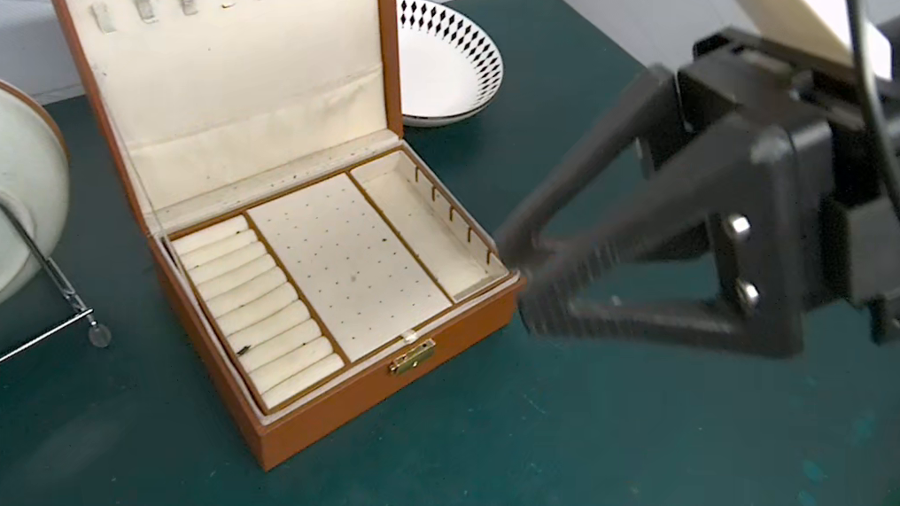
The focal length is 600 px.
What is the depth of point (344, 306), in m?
0.42
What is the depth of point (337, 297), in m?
0.42
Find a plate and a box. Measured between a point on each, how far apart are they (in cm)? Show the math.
Plate: pixel (452, 58), depth ≈ 69.2 cm
Box: pixel (334, 273), depth ≈ 43.4 cm
Gap in the image plane ≈ 26.4 cm
Depth gap = 69.2 − 43.4 = 25.8 cm
Straight-line distance = √(gap in the image plane² + depth gap²) = √(26.4² + 25.8²) = 36.9 cm
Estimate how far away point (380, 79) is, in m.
0.51
